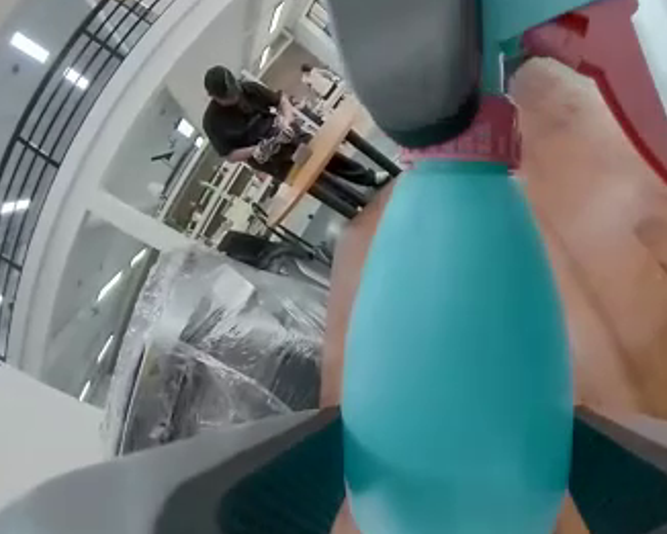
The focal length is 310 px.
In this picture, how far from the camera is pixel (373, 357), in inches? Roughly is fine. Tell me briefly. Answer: 3 in.
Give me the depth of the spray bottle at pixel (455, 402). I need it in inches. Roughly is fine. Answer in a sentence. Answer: The camera is 2 in from the spray bottle at pixel (455, 402).
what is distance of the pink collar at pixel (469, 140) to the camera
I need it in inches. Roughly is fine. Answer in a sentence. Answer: It's about 2 in away.
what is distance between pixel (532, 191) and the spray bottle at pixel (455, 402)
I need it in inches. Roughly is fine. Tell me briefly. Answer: Roughly 13 in in a straight line.
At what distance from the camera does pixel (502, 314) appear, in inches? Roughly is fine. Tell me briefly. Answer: Depth: 2 in.
